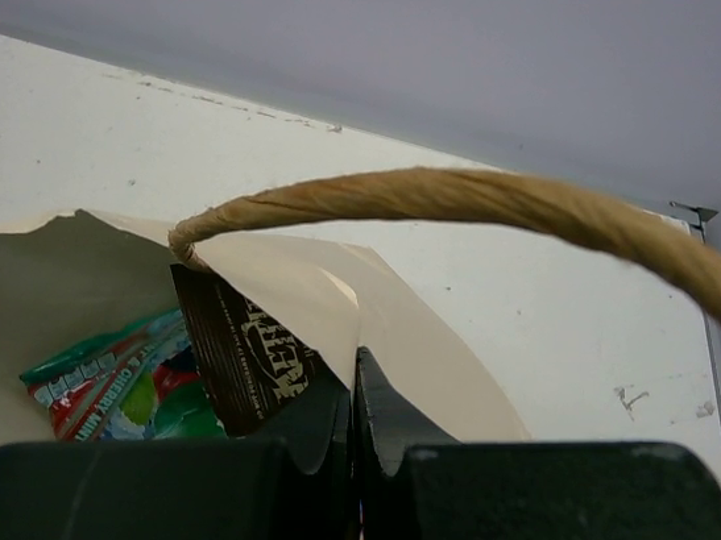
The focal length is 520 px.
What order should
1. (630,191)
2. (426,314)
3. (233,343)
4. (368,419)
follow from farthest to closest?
(630,191), (426,314), (233,343), (368,419)

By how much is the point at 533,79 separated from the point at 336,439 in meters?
0.580

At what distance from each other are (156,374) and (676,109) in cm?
59.3

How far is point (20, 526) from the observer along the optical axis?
3.0 centimetres

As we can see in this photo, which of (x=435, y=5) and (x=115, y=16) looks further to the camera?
(x=115, y=16)

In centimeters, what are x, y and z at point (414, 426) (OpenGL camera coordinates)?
(0.9, -2.6, -8.7)

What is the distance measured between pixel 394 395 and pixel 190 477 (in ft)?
0.244

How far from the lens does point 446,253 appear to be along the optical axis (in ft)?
1.818

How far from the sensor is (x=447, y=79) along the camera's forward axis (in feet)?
1.962

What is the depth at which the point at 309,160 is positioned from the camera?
1.951 ft

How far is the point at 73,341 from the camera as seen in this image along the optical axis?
0.253 metres

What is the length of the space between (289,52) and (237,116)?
0.096 m

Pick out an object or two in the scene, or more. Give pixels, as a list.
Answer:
- cord handle (452,196)

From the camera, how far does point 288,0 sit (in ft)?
1.834

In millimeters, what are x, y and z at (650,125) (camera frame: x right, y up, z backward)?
(330, 164, -592)

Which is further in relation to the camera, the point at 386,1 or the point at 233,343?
the point at 386,1

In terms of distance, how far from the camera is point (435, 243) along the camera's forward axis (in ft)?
1.835

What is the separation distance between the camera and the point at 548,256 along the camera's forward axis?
0.575 m
